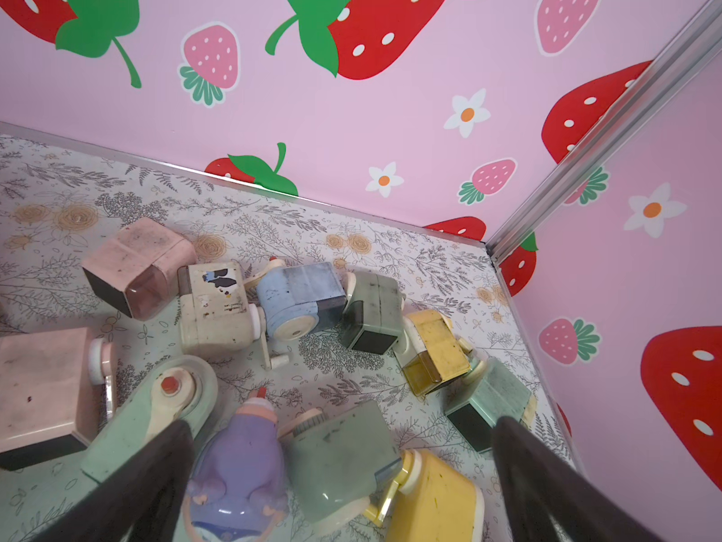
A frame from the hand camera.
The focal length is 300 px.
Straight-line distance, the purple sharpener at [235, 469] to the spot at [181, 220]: three hundred eleven millimetres.
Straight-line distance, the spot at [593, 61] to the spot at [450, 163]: one hundred ninety-five millimetres.
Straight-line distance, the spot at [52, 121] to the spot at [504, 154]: six hundred seventy-three millimetres.
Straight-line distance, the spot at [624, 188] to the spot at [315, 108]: four hundred forty-two millimetres.
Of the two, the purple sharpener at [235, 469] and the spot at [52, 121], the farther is the spot at [52, 121].
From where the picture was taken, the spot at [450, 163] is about four hundred eighty-seven millimetres away.
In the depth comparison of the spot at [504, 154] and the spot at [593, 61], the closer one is the spot at [593, 61].
